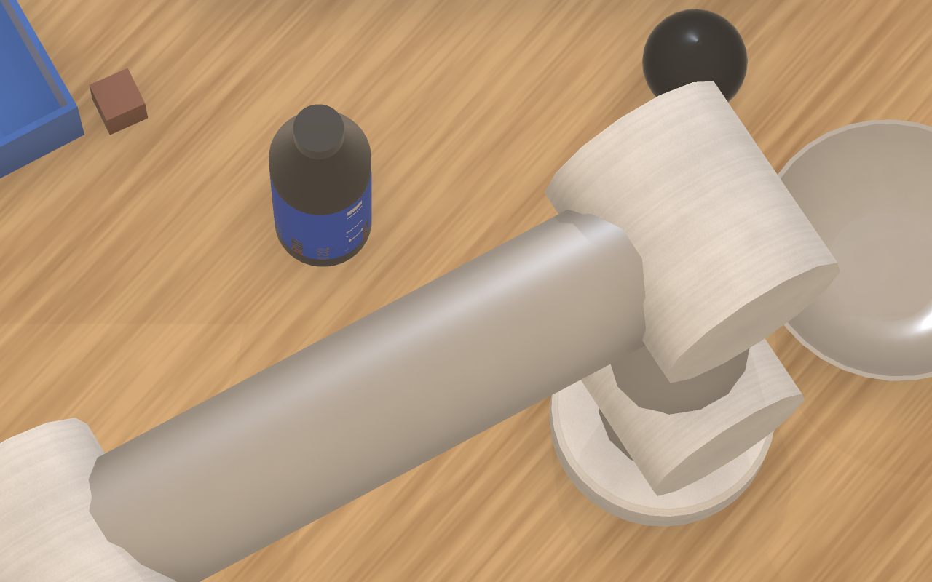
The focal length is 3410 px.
- How much distance separates the camera from the cube at (119, 101)? Answer in m.
- 2.17 m
- How much distance separates the camera from the ball at (694, 53)? Answer in m.
- 2.14 m
- How much distance separates the camera from the spot at pixel (835, 338)? Answer in m.
- 2.14 m
- How much distance separates the camera from the spot at pixel (741, 538)? Answer in m.
- 2.12 m
- How much distance separates the camera from the spot at pixel (567, 418)? Answer in m.
- 2.10 m
- How much distance separates the camera from the bottle at (321, 186)? Answer in m.
- 2.04 m
- Give me the depth of the spot at pixel (665, 37). Answer in m.
- 2.15 m
